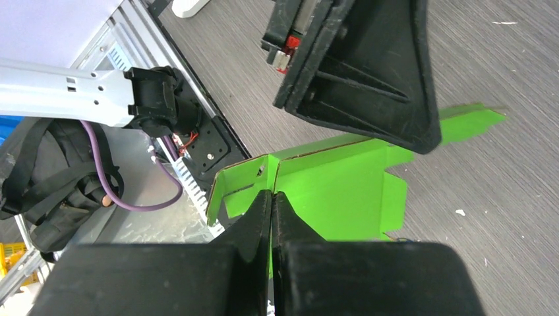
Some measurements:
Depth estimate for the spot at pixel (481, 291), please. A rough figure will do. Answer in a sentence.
The spot at pixel (481, 291) is at a depth of 35 centimetres.

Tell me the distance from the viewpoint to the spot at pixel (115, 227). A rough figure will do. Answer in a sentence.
The distance from the camera to the spot at pixel (115, 227) is 57 centimetres.

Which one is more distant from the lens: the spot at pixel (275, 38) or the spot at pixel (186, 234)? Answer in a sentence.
Between the spot at pixel (275, 38) and the spot at pixel (186, 234), the object deeper in the scene is the spot at pixel (186, 234).

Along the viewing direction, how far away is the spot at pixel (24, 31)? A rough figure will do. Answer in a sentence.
From where the picture was taken, the spot at pixel (24, 31) is about 52 centimetres away.

